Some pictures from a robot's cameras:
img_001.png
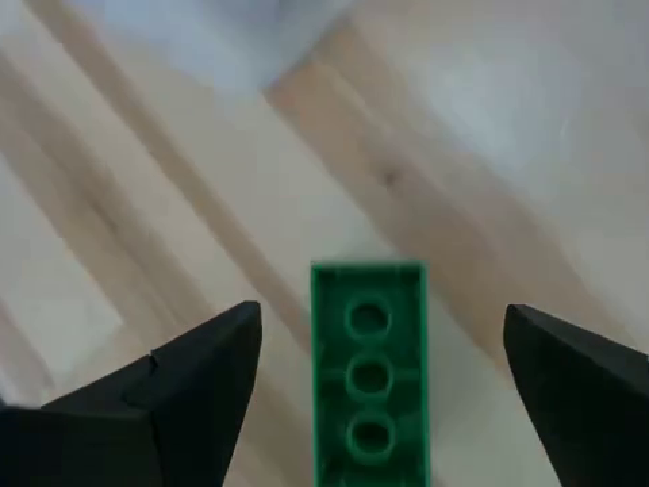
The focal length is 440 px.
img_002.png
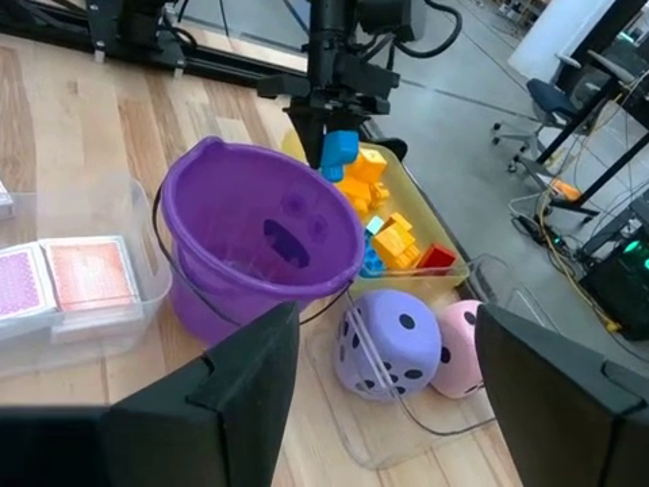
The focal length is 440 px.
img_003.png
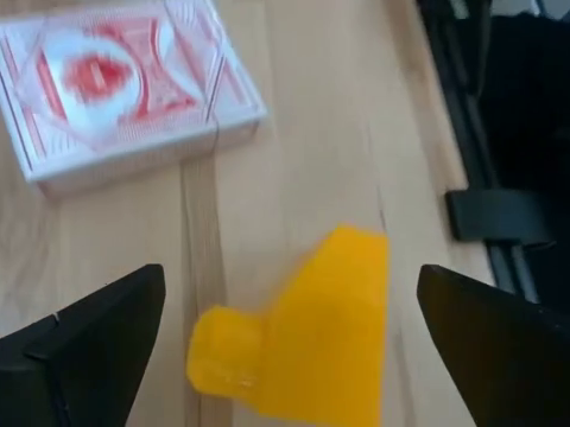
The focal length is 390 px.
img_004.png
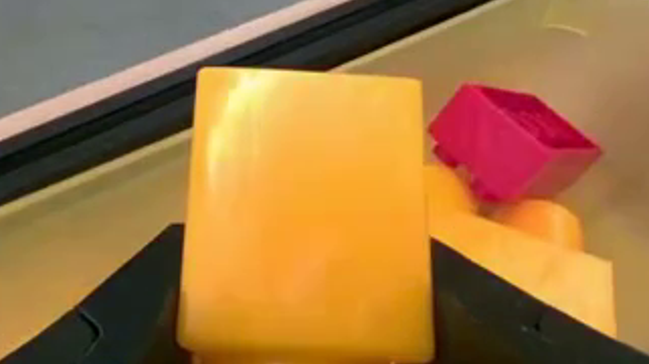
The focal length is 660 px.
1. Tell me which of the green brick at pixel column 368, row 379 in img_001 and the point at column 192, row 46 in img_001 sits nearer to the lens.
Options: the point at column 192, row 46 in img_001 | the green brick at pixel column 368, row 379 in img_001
the green brick at pixel column 368, row 379 in img_001
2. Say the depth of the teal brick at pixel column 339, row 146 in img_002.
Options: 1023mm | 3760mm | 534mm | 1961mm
534mm
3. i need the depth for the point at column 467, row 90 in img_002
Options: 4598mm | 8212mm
4598mm
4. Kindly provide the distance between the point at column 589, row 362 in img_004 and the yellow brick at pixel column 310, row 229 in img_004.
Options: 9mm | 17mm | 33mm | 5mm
33mm
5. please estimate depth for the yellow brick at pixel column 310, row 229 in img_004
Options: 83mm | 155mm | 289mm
83mm
